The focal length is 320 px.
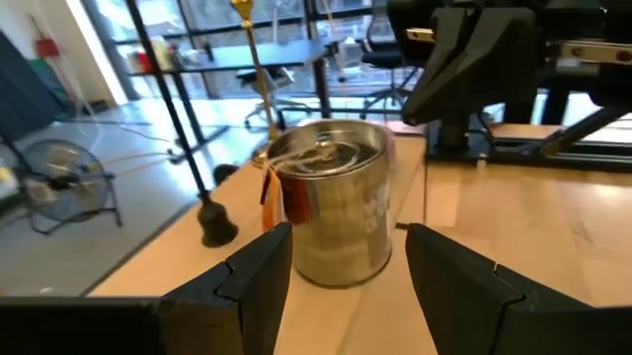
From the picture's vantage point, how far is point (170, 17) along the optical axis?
3796 millimetres

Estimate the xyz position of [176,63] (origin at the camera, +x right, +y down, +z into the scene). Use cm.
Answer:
(-103.4, -84.9, 230.2)

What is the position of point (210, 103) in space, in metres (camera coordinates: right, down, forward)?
(-1.406, -1.010, 4.145)

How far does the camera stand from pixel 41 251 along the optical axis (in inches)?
77.42

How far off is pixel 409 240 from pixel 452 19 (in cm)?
17.2

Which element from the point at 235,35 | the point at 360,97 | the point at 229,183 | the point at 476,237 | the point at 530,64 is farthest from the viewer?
the point at 235,35

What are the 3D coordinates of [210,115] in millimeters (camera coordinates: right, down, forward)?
(-1265, -759, 3731)

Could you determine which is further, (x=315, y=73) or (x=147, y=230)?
(x=315, y=73)

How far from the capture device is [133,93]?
4.716 m

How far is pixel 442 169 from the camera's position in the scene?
58.7 cm

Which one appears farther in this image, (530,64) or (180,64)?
(180,64)

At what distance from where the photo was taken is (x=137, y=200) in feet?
7.659

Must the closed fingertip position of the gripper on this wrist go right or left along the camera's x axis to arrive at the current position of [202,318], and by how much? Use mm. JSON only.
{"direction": "left", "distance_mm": 26}

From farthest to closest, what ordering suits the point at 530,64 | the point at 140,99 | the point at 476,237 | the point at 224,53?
the point at 140,99
the point at 224,53
the point at 476,237
the point at 530,64

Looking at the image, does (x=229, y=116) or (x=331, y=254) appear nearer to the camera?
(x=331, y=254)

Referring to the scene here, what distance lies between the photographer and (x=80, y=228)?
6.962 feet

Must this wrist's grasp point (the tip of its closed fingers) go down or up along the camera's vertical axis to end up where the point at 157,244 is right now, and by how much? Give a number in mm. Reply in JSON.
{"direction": "down", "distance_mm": 38}

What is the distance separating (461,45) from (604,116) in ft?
1.390

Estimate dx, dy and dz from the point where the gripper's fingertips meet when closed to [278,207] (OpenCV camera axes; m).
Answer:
(-0.033, -0.003, 0.077)

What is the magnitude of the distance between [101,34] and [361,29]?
11.910 ft

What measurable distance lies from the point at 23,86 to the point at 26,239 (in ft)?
9.989

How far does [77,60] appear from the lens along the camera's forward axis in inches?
168.92

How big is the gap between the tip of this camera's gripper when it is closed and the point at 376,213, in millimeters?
92

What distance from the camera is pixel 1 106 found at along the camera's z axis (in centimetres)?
377.8

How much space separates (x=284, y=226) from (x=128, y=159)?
11.178 ft

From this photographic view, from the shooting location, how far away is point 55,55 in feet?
13.882

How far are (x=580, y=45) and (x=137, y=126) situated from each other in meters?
4.324
